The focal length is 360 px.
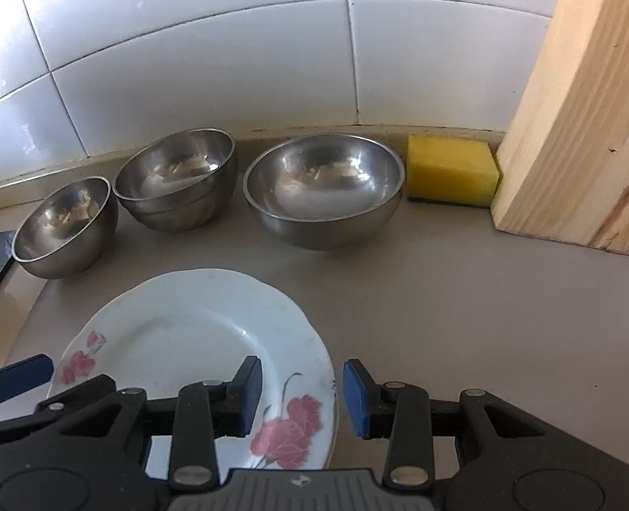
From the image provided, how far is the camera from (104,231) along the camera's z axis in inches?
10.98

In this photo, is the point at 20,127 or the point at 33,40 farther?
the point at 20,127

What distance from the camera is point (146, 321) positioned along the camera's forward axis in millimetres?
195

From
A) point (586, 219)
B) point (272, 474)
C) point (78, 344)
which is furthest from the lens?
point (586, 219)

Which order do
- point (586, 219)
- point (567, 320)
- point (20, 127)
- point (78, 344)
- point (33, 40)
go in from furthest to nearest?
point (20, 127) → point (33, 40) → point (586, 219) → point (567, 320) → point (78, 344)

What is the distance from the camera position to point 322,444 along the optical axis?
0.15 metres

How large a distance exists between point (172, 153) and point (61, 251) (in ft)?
0.45

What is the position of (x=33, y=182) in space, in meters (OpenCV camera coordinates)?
(-0.389, -0.111, 0.398)

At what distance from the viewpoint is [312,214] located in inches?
11.02

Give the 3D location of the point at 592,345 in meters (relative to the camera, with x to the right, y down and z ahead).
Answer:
(0.192, 0.057, 0.195)

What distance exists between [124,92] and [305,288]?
0.929 ft

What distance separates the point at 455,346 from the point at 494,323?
0.03m

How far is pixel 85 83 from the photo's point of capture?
0.31 metres

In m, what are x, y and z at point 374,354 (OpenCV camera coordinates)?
(0.036, 0.059, 0.215)

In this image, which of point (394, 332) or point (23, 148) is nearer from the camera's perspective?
point (394, 332)

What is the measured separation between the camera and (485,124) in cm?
31.5

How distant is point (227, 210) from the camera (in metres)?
0.33

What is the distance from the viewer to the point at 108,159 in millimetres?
370

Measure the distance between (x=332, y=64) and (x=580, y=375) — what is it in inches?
12.23

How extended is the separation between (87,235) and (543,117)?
1.179 ft

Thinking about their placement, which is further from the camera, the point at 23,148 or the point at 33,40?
the point at 23,148

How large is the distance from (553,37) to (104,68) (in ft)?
1.33

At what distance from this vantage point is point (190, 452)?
0.06 m
